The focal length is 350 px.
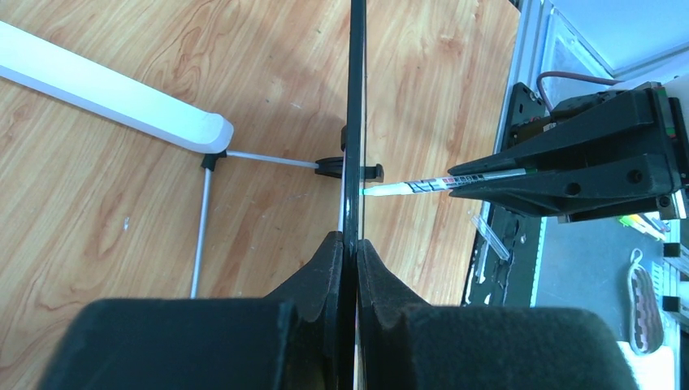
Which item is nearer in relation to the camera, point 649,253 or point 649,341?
point 649,341

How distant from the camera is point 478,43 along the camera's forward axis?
0.502m

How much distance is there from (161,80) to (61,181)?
107 millimetres

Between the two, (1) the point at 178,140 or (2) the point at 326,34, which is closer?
(1) the point at 178,140

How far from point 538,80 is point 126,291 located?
2.014ft

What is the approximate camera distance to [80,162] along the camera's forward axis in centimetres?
25.3

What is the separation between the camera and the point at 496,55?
51.9cm

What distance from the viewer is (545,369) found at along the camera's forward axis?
3.0cm

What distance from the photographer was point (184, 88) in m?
0.296

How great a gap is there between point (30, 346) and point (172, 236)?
108mm

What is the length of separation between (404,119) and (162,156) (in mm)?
258

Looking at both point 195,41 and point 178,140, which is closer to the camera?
point 178,140

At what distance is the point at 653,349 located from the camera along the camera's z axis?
64.0cm

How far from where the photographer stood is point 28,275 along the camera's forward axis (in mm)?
231

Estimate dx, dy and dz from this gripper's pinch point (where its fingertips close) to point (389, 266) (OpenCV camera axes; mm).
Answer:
(42, 53, 225)

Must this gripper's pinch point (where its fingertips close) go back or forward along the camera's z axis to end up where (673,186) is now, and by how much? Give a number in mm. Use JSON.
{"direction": "forward", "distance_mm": 35}

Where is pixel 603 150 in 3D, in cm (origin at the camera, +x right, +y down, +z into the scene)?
(16.0, -3.0, 21.9)

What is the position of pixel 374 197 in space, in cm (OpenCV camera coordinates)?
(2.6, -0.1, 37.6)

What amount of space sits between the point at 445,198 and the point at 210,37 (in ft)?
1.000

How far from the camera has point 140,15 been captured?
28.6 cm

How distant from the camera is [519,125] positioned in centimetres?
50.2

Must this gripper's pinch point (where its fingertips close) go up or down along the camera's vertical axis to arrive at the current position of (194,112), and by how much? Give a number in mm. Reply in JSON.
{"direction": "up", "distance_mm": 85}

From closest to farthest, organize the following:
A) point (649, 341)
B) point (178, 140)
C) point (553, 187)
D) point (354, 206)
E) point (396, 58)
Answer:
point (354, 206), point (553, 187), point (178, 140), point (396, 58), point (649, 341)

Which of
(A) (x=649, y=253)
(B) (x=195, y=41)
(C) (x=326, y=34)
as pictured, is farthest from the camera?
(A) (x=649, y=253)

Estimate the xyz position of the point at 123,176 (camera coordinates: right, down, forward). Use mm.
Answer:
(-173, -17, 265)

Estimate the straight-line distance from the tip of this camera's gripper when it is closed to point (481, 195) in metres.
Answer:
0.148

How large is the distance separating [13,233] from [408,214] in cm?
33.3
